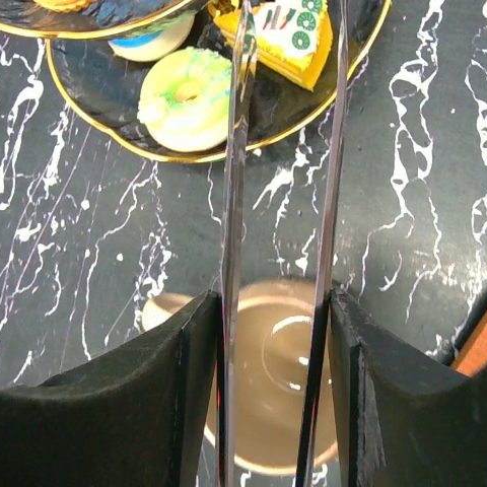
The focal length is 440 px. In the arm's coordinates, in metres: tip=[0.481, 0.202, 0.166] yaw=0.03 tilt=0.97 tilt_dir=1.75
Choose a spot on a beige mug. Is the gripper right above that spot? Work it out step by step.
Beige mug: pixel (277, 299)
Where the gripper would land: (302, 295)
Error right in the picture ~ -0.012 m
Error up in the picture ~ -0.002 m
Picture right, in the arm's axes = (cos(yaw), sin(yaw)) = (cos(0.03), sin(0.03)) = (1.000, 0.030)
Picture up, in the arm's axes = (-sin(yaw), cos(yaw)) = (-0.030, 1.000)
Move = error right * picture right + error up * picture up = -0.012 * (1.000, 0.030) + (-0.002) * (-0.030, 1.000) = (-0.012, -0.002) m
New position = tip + move = (0.481, 0.202) + (-0.012, -0.002) = (0.469, 0.200) m
Distance to move = sqrt((-0.012)**2 + (-0.002)**2) = 0.012 m
Lined up (within 0.02 m)? 0.012 < 0.02, so yes
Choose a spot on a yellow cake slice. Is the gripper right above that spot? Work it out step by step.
Yellow cake slice: pixel (292, 20)
Where the gripper would land: (302, 295)
Error right in the picture ~ -0.011 m
Error up in the picture ~ 0.160 m
Picture right, in the arm's axes = (cos(yaw), sin(yaw)) = (cos(0.03), sin(0.03)) = (1.000, 0.030)
Picture up, in the arm's axes = (-sin(yaw), cos(yaw)) = (-0.030, 1.000)
Move = error right * picture right + error up * picture up = -0.011 * (1.000, 0.030) + 0.160 * (-0.030, 1.000) = (-0.016, 0.160) m
New position = tip + move = (0.481, 0.202) + (-0.016, 0.160) = (0.465, 0.362) m
Distance to move = sqrt((-0.016)**2 + 0.160**2) = 0.161 m
Lined up (within 0.02 m)? 0.161 >= 0.02, so no
